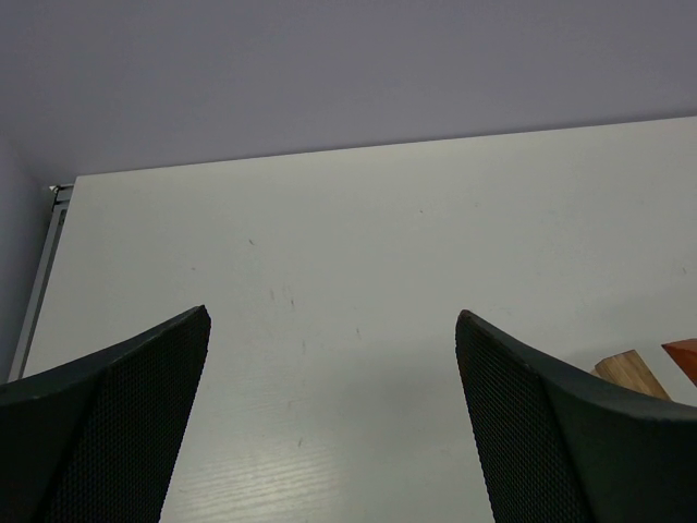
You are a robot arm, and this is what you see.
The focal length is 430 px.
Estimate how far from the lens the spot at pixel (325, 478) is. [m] Roughly 0.408 m
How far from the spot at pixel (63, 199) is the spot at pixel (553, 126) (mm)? Roughly 799 mm
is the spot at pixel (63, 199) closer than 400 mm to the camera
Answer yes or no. No
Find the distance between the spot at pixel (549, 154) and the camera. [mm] Roughly 679 mm
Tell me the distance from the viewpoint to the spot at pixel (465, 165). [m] Roughly 0.662 m
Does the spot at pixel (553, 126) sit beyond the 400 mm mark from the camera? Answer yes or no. Yes
